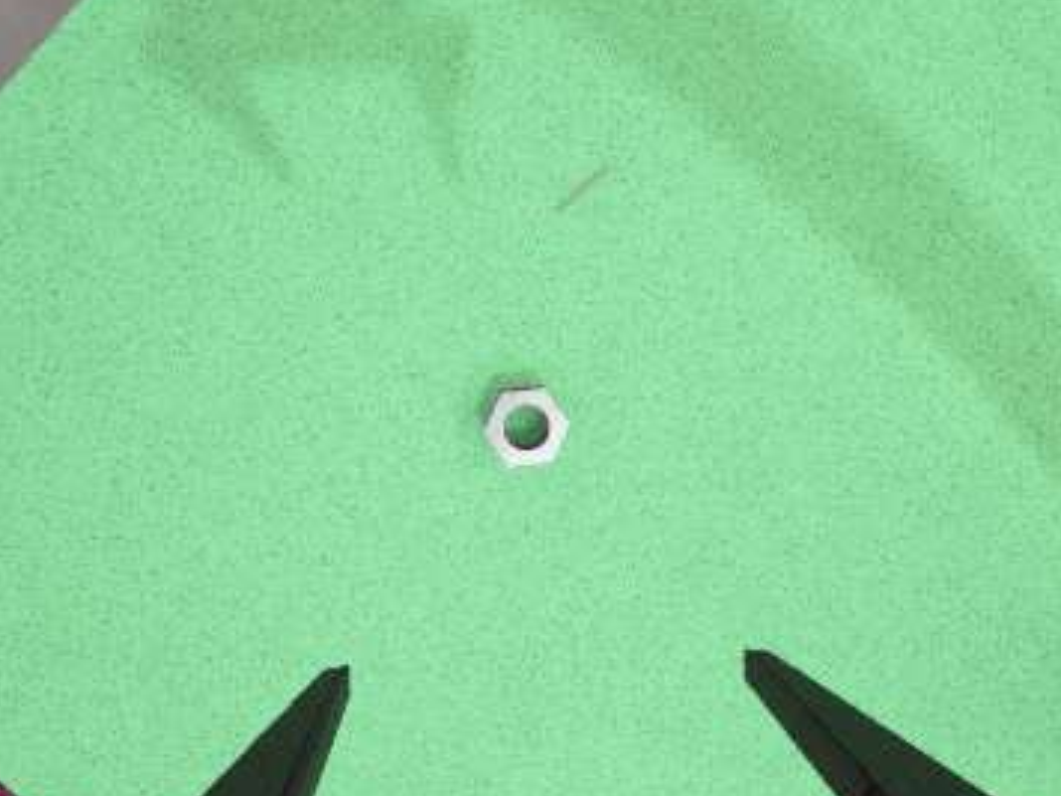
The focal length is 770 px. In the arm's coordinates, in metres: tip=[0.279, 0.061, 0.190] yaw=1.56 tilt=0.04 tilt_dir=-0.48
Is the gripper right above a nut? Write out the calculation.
Nut: at (534, 448)
Going straight down, the gripper lands at: (509, 430)
Error right in the picture ≈ 0.012 m
Error up in the picture ≈ -0.007 m
Picture right, in the arm's axes = (cos(yaw), sin(yaw)) = (cos(1.56), sin(1.56)) = (0.011, 1.000)
Picture up, in the arm's axes = (-sin(yaw), cos(yaw)) = (-1.000, 0.011)
Move = error right × picture right + error up × picture up = 0.012 × (0.011, 1.000) + (-0.007) × (-1.000, 0.011) = (0.007, 0.012) m
Goal = tip + move = (0.279, 0.061) + (0.007, 0.012) = (0.286, 0.073) m
Distance to move = √(0.007² + 0.012²) = 0.014 m
Lined up (within 0.02 m)? 0.014 < 0.02, so yes
